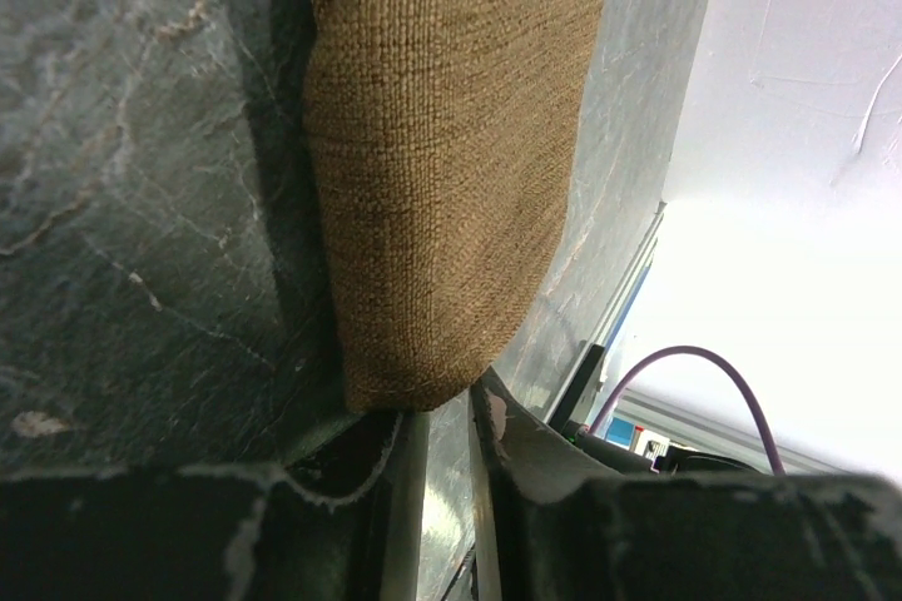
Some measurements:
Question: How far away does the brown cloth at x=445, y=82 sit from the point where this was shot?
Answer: About 7.4 cm

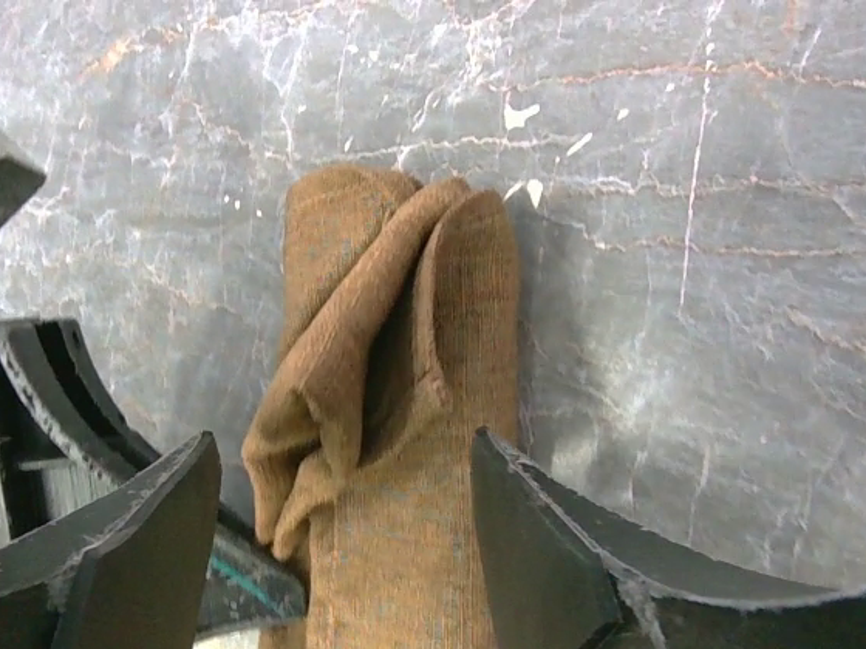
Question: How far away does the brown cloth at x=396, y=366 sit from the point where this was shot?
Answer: About 17.8 cm

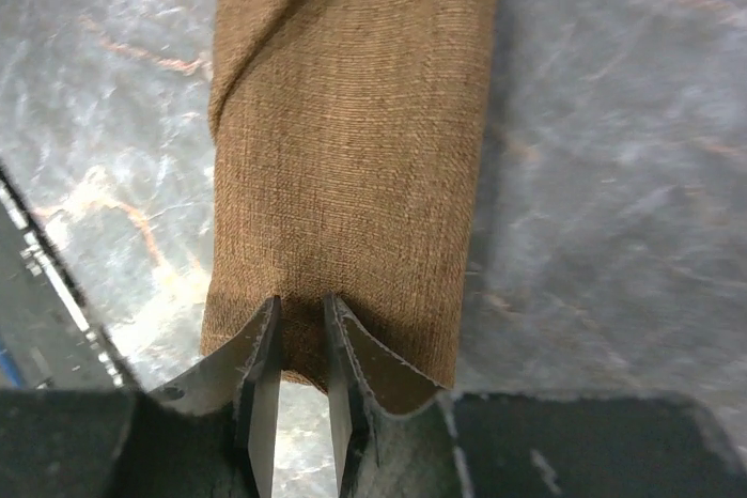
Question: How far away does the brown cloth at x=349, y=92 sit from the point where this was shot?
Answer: About 13.8 cm

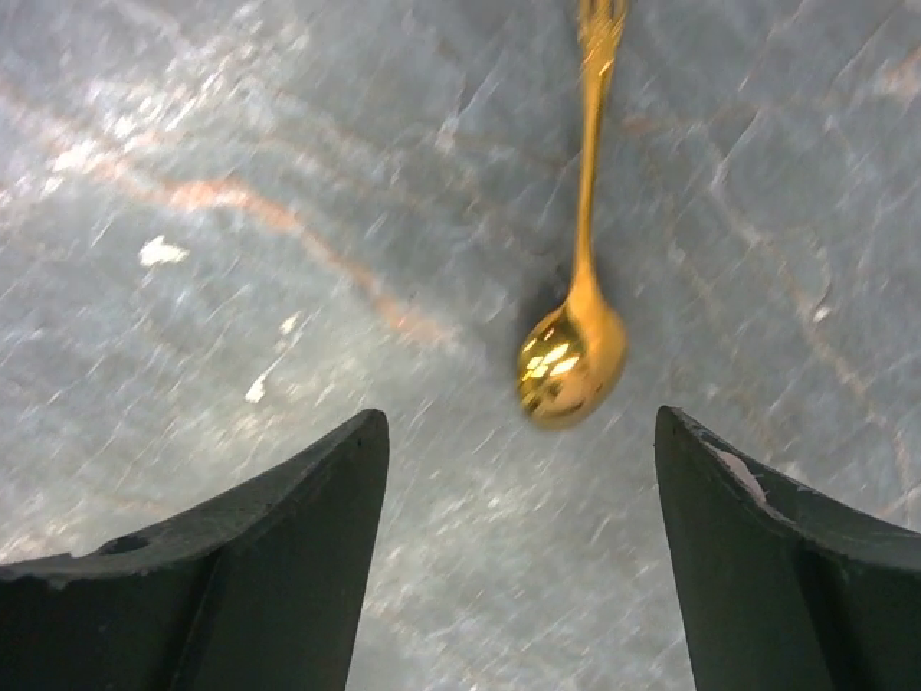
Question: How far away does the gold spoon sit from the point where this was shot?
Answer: About 19.5 cm

